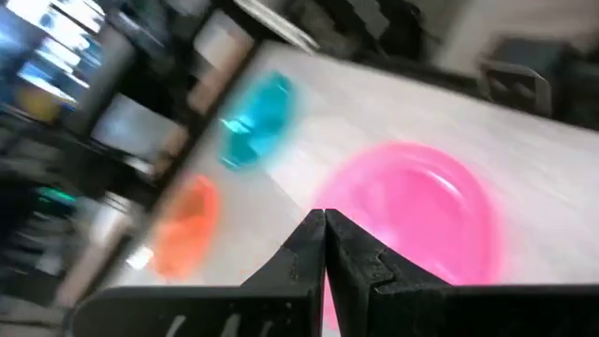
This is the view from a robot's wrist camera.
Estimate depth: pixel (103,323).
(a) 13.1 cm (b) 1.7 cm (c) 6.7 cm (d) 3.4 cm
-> d
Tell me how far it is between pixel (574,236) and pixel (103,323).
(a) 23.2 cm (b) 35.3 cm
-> a
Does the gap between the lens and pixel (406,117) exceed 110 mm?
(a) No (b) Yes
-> b
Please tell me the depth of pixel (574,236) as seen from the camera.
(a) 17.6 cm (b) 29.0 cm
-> a
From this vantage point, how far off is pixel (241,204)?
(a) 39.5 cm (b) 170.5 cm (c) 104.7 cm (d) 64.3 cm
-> a
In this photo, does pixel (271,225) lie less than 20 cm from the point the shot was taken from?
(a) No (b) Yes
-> a
